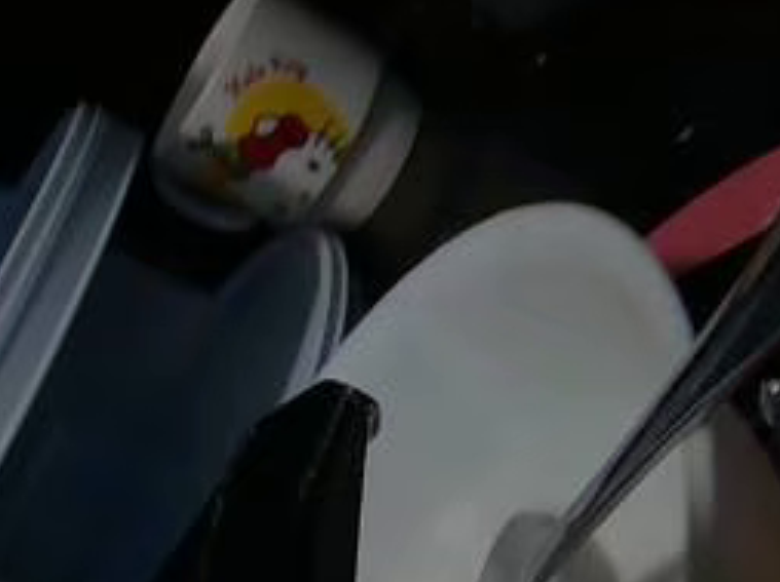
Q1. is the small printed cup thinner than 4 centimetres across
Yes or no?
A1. no

